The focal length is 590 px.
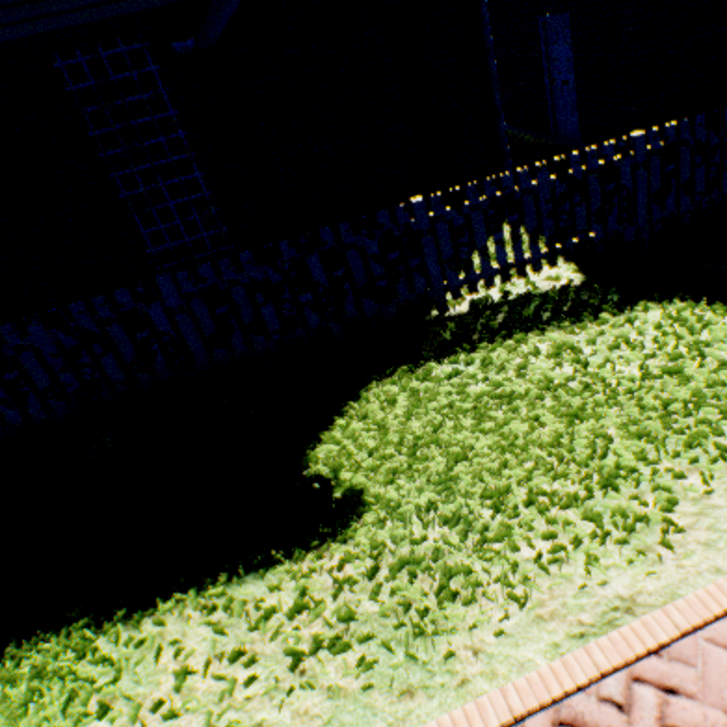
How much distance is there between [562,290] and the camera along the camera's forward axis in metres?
6.61

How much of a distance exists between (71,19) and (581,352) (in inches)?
280

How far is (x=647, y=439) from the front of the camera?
4.20 metres

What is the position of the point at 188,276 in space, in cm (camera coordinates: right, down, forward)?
(-166, -85, 618)

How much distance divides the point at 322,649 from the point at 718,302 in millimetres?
5201

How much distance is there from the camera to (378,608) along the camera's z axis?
376 cm

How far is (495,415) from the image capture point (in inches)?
193

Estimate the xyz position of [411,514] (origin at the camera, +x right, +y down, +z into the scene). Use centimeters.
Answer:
(37, 108, 423)

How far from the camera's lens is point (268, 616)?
3893 mm

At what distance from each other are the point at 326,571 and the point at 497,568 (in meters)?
1.16

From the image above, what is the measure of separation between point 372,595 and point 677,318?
409cm

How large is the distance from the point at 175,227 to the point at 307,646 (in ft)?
22.1

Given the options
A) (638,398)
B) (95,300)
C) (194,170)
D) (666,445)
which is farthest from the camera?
(194,170)

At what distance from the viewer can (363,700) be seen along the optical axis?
3319mm

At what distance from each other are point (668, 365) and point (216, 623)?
4.17 metres

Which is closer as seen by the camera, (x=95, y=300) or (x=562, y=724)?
(x=562, y=724)

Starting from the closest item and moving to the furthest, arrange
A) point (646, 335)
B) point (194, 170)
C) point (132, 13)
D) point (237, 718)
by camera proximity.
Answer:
point (237, 718)
point (646, 335)
point (132, 13)
point (194, 170)

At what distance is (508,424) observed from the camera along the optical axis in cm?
472

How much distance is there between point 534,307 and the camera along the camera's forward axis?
254 inches

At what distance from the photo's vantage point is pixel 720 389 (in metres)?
4.52

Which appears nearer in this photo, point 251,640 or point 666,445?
point 251,640

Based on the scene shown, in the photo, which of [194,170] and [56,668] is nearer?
[56,668]

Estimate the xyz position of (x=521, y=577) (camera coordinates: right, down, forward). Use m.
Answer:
(0.98, 1.32, 3.54)
